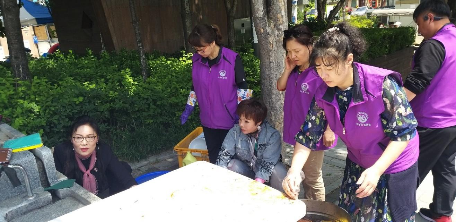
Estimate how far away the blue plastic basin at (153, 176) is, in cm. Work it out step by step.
Edge pixels: (137, 184), (169, 171)
True size ≈ 34.2 cm
Apparent size = √((169 - 137)² + (184 - 171)²) = 35 px
Focal length ≈ 350 px
Distance = focal length × true size / apparent size = 350 × 34.2 / 35 = 342.0 cm
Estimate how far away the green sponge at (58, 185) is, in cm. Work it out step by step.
Edge pixels: (44, 188), (74, 183)
True size ≈ 19.1 cm
Apparent size = √((74 - 44)² + (188 - 183)²) = 30 px
Distance = focal length × true size / apparent size = 350 × 19.1 / 30 = 222.8 cm
